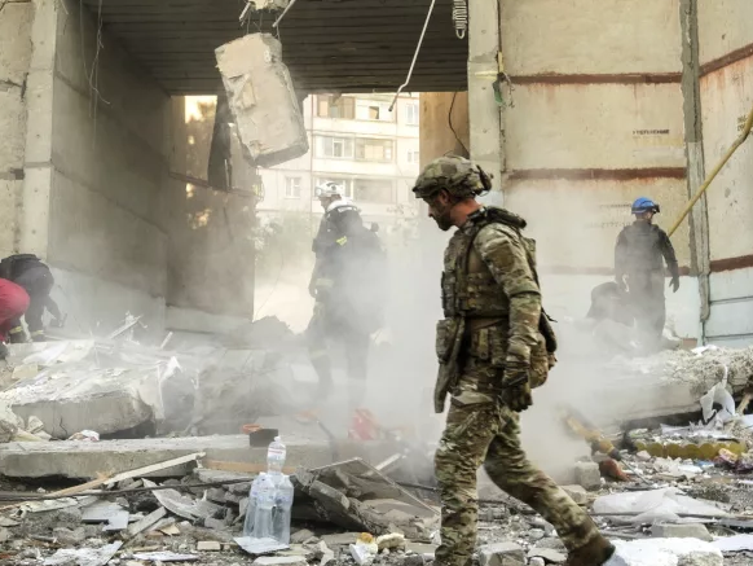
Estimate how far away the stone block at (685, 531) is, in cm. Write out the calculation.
Endpoints: (651, 528), (710, 532)
Real size ≈ 27.0 cm
Size in the image = √((710 - 651)² + (532 - 528)²) = 59 px
Focal length ≈ 920 px
Depth = focal length · real size / size in the image = 920 · 27.0 / 59 = 421.0 cm
